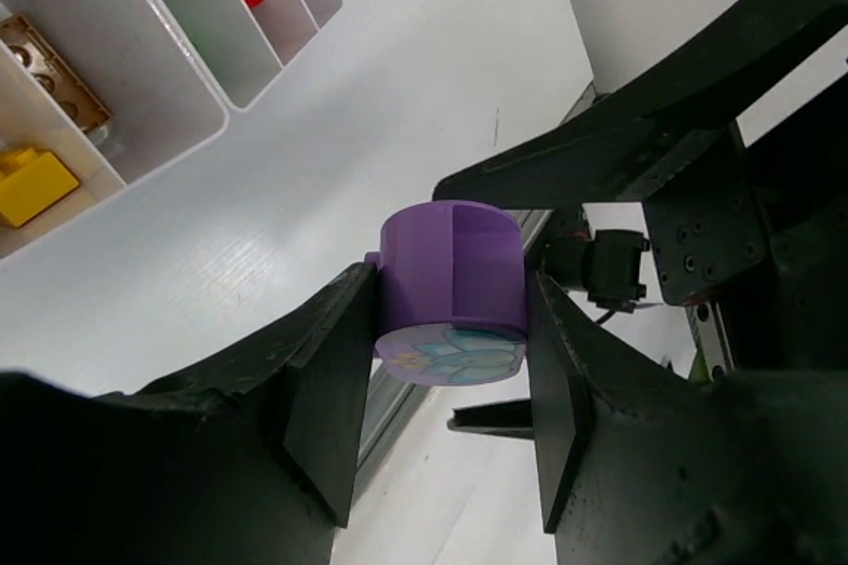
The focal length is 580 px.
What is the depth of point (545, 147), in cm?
16.7
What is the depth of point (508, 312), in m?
0.14
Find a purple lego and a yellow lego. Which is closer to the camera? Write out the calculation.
Purple lego: at (452, 271), depth ≈ 13.7 cm
Yellow lego: at (37, 181), depth ≈ 25.9 cm
Comparison: 13.7 < 25.9
Closer: purple lego
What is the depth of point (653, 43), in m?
0.77
